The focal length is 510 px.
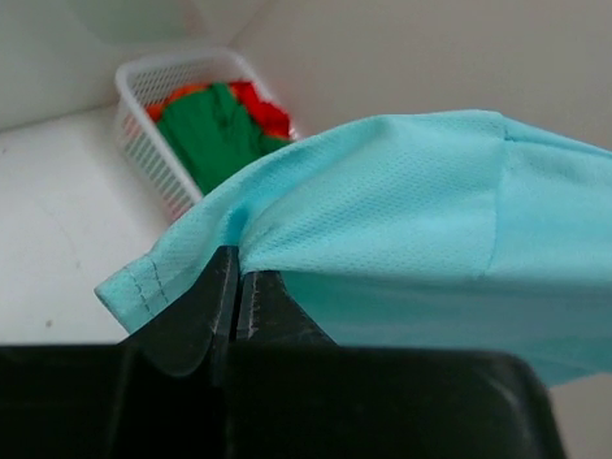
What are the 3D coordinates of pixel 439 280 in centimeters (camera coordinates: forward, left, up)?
(14.2, -3.6, -1.4)

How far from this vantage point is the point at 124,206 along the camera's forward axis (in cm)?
62.8

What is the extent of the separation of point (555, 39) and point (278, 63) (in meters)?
0.369

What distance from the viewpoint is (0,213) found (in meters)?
0.513

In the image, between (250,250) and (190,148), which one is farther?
(190,148)

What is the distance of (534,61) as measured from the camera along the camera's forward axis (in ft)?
1.960

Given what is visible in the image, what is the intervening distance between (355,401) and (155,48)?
0.673m

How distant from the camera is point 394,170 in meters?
0.144

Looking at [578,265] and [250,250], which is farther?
[578,265]

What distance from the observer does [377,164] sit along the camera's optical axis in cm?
14.5

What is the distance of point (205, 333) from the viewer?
0.085m

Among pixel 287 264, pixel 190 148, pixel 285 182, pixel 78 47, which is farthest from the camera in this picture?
pixel 190 148

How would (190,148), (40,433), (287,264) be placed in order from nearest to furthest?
(40,433) < (287,264) < (190,148)

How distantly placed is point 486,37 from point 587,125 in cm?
15.3

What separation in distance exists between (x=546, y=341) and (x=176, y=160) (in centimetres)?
52.4

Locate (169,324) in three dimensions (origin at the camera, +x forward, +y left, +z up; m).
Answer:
(0.088, 0.024, -0.017)

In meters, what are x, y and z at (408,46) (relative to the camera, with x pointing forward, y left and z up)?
(0.659, -0.132, 0.237)

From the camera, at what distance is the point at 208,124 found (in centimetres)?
69.9

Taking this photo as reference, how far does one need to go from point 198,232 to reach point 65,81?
51.1cm

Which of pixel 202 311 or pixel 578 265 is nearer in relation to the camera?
pixel 202 311

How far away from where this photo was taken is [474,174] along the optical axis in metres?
0.156

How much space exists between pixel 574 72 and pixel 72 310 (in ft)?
1.996

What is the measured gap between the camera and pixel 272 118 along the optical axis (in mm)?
769
